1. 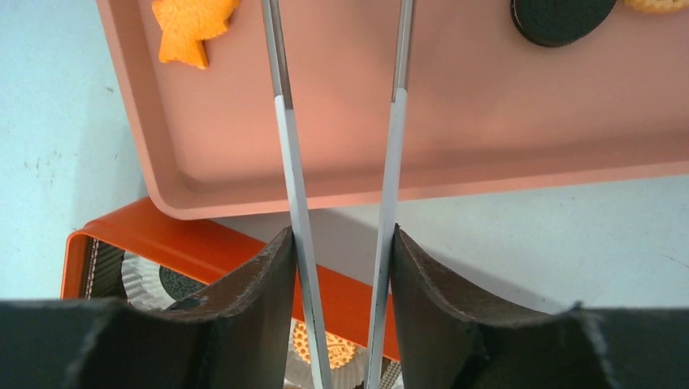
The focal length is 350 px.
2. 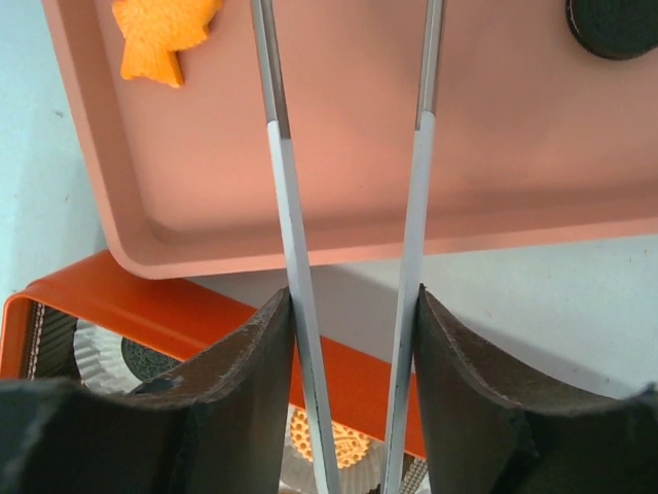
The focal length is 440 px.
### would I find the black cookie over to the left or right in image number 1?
Right

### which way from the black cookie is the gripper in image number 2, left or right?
Left

